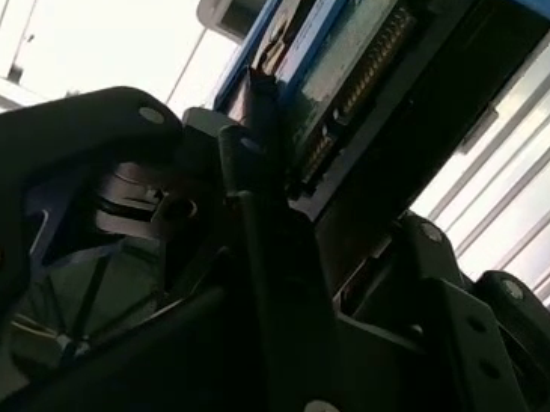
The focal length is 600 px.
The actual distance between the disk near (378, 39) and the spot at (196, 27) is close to 0.297 metres.
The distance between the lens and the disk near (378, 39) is 0.108 metres.
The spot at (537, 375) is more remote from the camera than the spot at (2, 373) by 0.038 metres.
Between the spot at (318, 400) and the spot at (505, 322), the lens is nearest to the spot at (318, 400).
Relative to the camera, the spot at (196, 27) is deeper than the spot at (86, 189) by 0.284 metres.
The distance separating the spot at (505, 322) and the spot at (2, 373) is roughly 0.088 metres.
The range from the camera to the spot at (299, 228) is 0.095 metres.
